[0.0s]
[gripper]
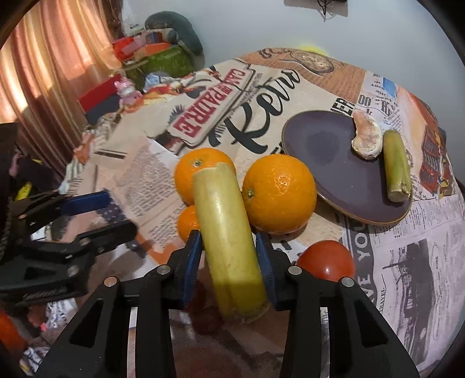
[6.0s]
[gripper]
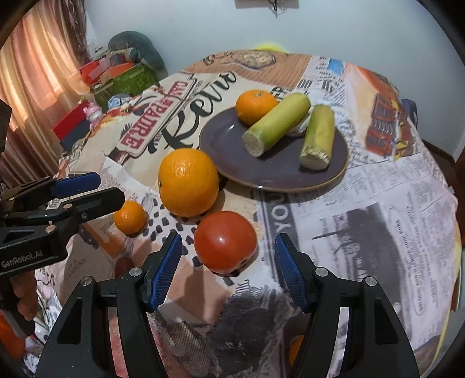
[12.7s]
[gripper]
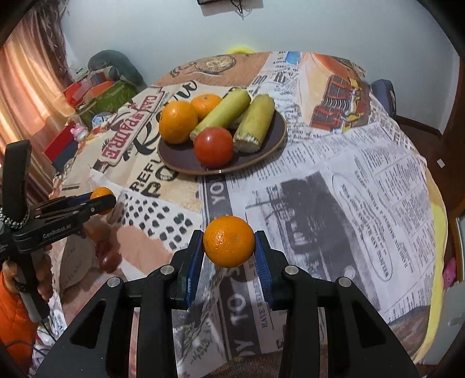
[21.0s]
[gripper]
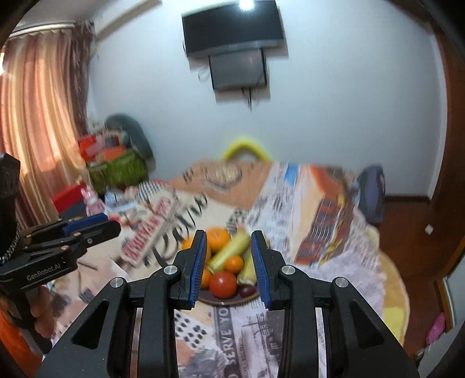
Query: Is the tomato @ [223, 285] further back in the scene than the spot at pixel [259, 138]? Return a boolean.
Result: False
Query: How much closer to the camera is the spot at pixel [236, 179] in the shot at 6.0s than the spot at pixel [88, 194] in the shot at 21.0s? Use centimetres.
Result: 63.7cm.
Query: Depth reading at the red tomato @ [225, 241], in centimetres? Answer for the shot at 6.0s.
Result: 12.0cm.
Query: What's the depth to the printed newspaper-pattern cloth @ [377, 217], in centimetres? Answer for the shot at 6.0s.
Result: 14.1cm.
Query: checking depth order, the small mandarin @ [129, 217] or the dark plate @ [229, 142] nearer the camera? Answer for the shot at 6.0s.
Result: The small mandarin.
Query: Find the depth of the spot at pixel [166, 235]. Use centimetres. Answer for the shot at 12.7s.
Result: 17.9cm.
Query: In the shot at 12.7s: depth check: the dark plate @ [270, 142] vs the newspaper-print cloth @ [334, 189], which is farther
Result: The dark plate.
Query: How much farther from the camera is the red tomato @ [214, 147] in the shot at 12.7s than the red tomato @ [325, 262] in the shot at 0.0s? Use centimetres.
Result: 9.7cm.
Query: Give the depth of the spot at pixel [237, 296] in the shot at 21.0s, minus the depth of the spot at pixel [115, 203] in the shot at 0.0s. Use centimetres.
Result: 7.6cm.
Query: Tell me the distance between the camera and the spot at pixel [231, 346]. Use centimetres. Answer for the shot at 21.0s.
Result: 19.9cm.
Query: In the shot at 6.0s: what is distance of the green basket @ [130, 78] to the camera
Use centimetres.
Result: 106.8cm.
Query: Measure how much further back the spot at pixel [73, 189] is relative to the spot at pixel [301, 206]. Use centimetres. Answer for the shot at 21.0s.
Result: 31.5cm.
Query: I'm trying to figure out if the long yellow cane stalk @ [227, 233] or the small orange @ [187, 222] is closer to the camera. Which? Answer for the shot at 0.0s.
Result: The long yellow cane stalk.
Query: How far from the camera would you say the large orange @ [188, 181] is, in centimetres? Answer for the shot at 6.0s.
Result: 14.7cm.
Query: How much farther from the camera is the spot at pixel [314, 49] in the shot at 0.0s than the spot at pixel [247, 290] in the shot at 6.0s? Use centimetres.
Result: 67.3cm.
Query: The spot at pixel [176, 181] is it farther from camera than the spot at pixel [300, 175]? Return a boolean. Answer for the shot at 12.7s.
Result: True
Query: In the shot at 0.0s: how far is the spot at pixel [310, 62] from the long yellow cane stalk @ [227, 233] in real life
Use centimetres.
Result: 51.1cm.
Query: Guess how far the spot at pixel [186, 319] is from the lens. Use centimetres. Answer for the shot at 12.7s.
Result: 12.3cm.
